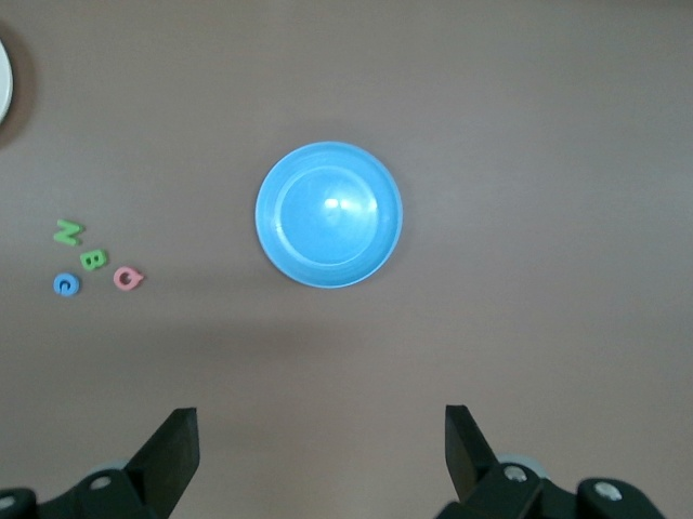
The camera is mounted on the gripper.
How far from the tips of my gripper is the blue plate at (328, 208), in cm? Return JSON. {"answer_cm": 44.3}
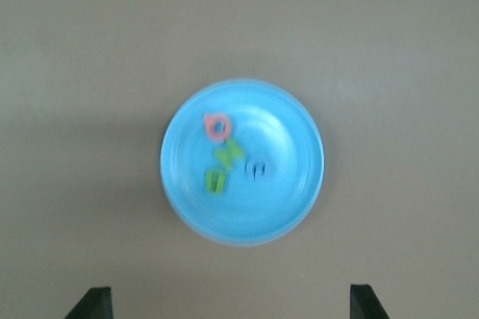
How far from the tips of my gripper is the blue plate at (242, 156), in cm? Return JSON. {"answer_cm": 34.6}
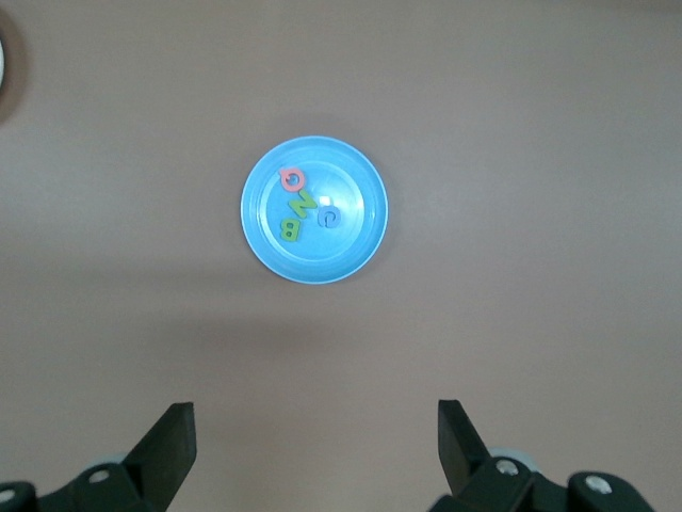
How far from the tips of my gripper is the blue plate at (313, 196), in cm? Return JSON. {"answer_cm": 43.3}
